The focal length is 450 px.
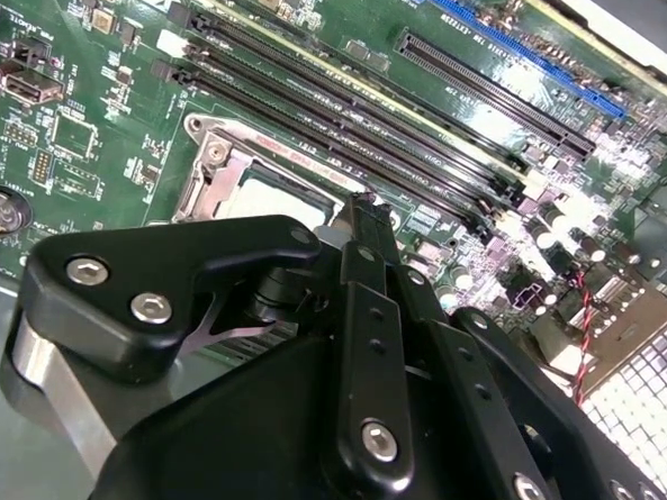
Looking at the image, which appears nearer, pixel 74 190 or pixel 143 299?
pixel 143 299

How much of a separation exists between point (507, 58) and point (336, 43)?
66mm

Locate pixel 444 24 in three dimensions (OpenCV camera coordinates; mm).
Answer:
(41, -84, 165)

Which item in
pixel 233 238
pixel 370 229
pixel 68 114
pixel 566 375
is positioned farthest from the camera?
pixel 566 375

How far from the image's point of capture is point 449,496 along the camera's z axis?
0.068 metres

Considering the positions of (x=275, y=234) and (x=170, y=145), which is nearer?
(x=275, y=234)

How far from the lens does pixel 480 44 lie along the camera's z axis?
16.9 centimetres

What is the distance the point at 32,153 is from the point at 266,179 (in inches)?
4.08

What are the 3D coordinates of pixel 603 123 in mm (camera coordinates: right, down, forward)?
(111, -52, 183)

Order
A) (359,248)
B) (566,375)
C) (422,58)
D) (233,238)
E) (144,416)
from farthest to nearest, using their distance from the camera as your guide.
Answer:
1. (566,375)
2. (422,58)
3. (359,248)
4. (233,238)
5. (144,416)

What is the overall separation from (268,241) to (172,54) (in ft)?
0.312

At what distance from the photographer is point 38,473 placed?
0.539 feet

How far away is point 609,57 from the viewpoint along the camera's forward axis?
0.105 m

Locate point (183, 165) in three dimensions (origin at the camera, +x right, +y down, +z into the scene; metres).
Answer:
(-0.065, -0.037, 0.193)

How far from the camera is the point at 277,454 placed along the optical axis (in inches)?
2.48

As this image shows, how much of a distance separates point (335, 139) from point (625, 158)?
124 millimetres

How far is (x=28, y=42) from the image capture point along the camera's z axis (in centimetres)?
16.8

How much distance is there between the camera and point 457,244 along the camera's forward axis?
8.28 inches

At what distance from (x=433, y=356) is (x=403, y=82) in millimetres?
121

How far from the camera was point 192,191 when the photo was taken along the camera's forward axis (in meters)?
0.193

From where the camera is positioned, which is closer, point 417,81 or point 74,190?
point 417,81

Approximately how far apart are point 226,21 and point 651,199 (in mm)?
193

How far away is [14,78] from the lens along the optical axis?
6.47 inches
